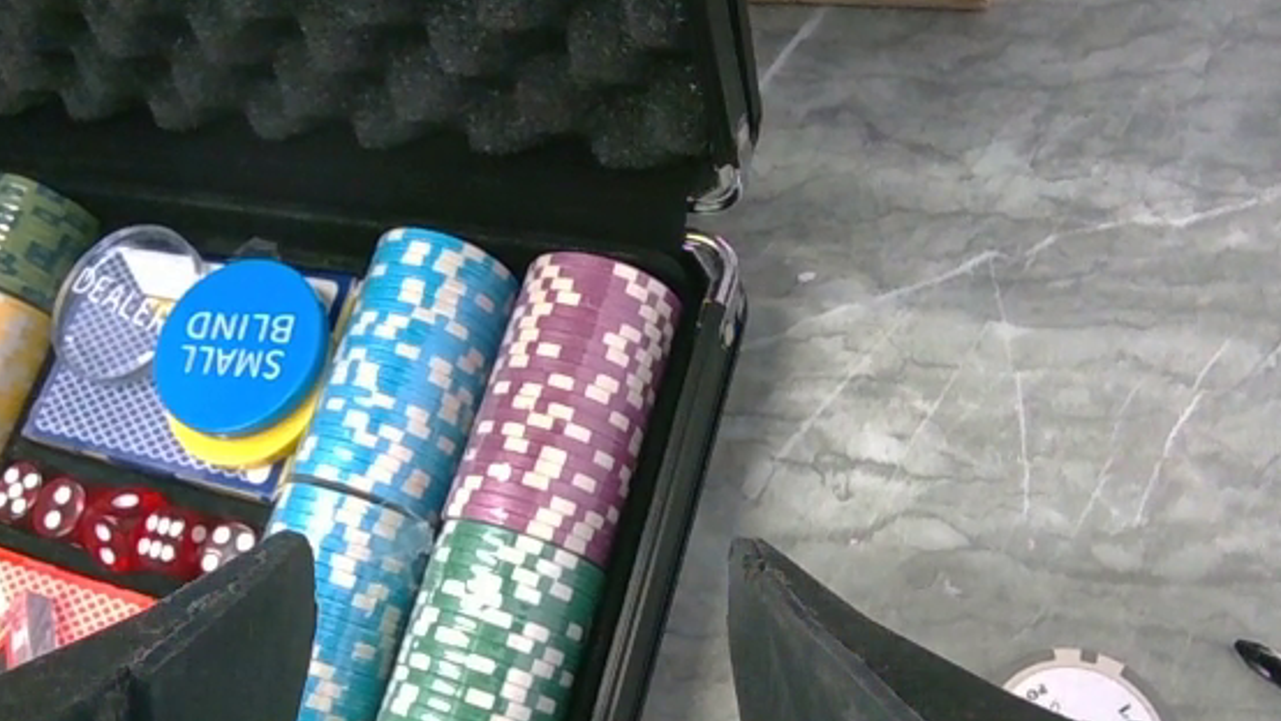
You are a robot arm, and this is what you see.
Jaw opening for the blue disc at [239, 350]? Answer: 1.9 in
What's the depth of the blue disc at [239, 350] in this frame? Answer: 10.3 in
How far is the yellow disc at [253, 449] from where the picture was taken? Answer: 10.2 in
